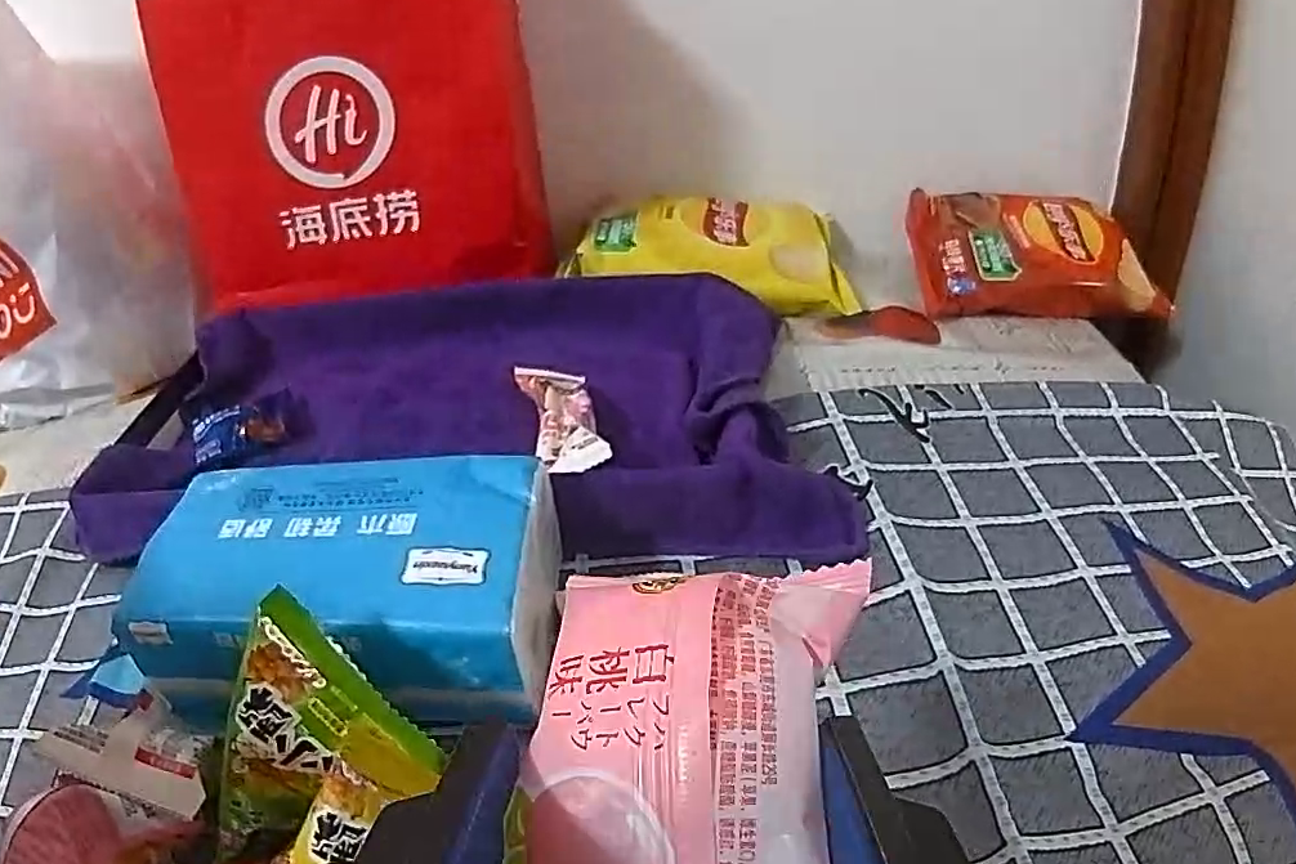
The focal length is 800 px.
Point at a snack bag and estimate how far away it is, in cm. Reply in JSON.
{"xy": [665, 845], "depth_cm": 9.8}
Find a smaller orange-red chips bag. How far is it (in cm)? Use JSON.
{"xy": [1045, 258], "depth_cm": 48.1}
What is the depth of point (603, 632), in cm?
12.1
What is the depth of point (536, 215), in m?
0.471
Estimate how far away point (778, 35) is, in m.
0.459
